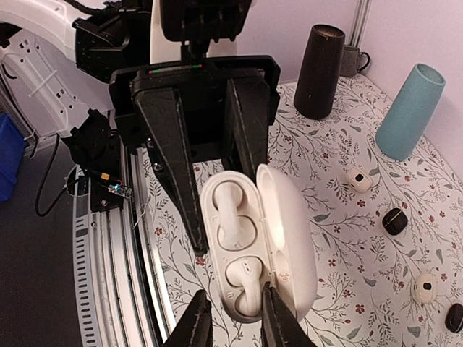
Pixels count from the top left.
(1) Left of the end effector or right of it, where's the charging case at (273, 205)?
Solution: right
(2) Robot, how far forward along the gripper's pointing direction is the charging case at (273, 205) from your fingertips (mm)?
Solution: 13 millimetres
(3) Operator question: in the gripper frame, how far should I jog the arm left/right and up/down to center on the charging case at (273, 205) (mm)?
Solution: 14 millimetres to the right, then 38 millimetres up
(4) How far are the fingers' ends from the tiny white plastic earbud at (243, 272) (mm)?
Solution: 16 millimetres
